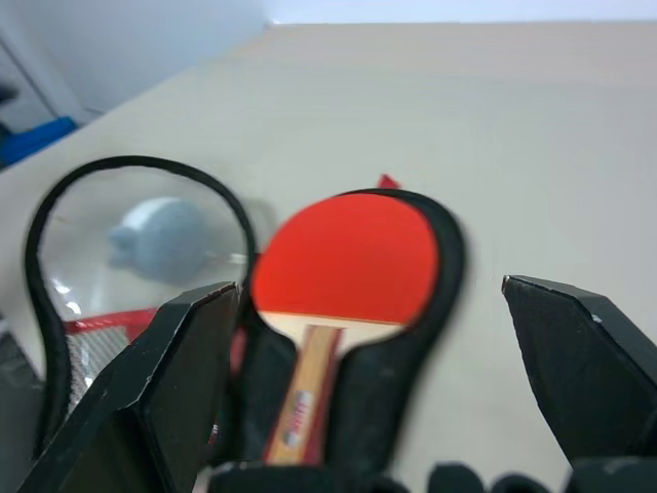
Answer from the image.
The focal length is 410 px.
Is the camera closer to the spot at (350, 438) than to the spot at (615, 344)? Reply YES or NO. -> NO.
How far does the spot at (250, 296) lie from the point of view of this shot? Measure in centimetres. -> 32.1 centimetres.
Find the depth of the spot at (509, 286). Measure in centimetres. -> 9.9 centimetres.
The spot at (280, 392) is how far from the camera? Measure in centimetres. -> 26.4 centimetres.
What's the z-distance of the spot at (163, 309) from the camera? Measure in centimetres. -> 7.7 centimetres.
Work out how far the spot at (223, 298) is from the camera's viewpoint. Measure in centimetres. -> 9.3 centimetres.
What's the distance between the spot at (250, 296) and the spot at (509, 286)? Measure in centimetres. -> 24.6 centimetres.
